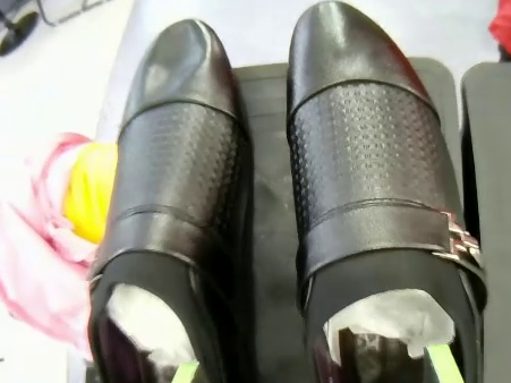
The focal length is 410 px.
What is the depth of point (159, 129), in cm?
20.2
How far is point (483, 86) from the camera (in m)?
0.23
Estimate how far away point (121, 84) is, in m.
1.59
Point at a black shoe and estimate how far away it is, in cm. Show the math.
Pixel: (374, 183)
Endpoints: (297, 258), (473, 242)
Span in pixels = √((473 - 297)² + (258 - 242)²) = 177 px
Real span ≈ 7.4 cm
Distance = focal length × real span / span in pixels = 410 × 7.4 / 177 = 17.1 cm
